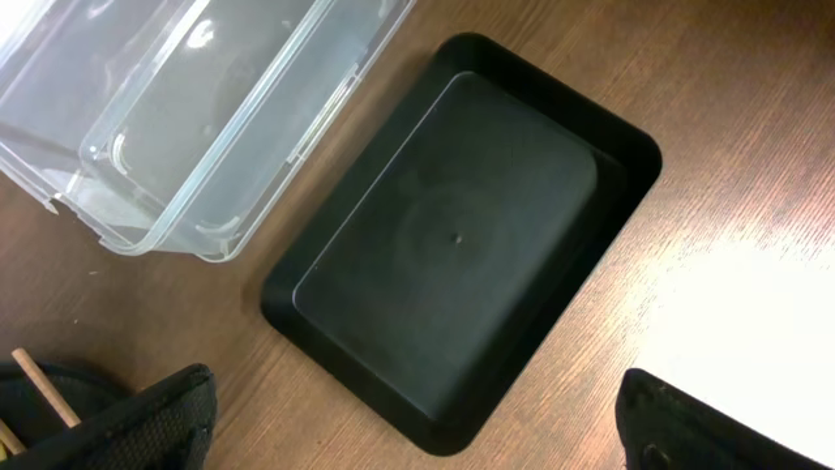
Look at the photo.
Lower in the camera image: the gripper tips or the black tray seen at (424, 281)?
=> the gripper tips
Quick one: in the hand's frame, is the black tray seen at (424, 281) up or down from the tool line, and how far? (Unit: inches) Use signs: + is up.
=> -4.1
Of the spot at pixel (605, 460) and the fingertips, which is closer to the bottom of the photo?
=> the spot at pixel (605, 460)
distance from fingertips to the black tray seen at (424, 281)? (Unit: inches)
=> 9.6
